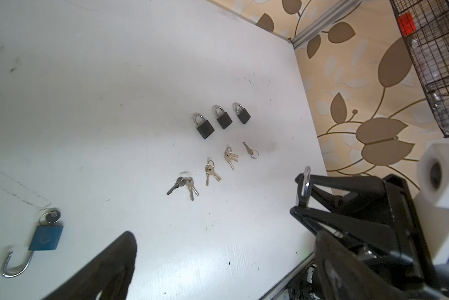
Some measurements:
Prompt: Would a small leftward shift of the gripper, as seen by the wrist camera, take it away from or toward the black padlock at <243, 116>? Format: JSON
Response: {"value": "away from"}

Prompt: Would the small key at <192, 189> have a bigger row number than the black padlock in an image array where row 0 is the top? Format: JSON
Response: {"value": "yes"}

